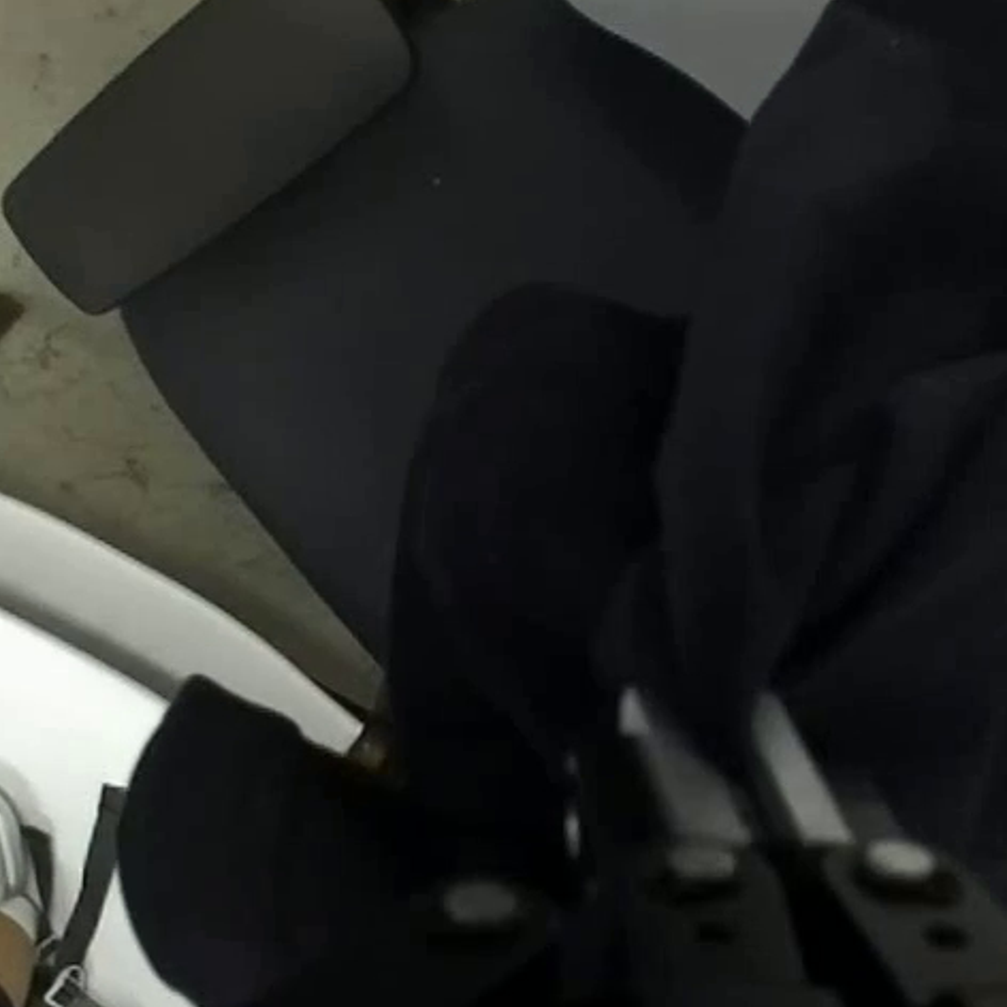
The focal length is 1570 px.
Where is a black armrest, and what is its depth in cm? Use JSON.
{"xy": [208, 120], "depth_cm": 79.3}
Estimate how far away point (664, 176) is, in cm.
89.7
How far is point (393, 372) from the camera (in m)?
0.998
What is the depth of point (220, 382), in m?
1.047
